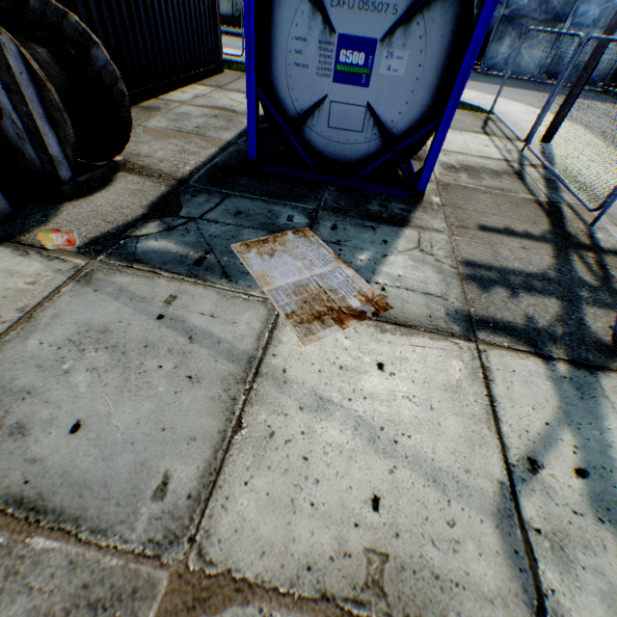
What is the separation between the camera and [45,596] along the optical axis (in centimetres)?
145

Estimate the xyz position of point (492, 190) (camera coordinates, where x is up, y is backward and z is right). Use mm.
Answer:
(2161, -5645, 3360)

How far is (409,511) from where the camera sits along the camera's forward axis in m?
1.86

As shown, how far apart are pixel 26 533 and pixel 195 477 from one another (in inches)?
32.9

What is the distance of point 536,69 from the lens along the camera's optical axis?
20.8 metres

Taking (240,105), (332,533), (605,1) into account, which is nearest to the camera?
(332,533)

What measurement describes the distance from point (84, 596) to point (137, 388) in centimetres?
111

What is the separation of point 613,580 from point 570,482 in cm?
50

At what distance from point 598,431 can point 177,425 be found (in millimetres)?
3135

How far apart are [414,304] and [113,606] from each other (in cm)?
303

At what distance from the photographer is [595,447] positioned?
2.28 metres

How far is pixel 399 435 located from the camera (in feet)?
7.19

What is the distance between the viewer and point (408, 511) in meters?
1.86

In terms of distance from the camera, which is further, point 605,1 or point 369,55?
point 605,1

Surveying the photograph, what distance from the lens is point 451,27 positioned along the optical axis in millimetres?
3740

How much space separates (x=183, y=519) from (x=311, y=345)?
1471 mm

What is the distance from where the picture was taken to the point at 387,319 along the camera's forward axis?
2998 mm

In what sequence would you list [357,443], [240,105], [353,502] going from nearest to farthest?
[353,502] < [357,443] < [240,105]

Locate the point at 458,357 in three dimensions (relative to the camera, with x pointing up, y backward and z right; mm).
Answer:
(-435, -2758, 1340)

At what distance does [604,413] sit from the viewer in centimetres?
251

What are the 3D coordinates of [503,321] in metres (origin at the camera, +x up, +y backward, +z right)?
(-0.13, -3.16, 2.00)

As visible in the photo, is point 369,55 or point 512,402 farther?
point 369,55
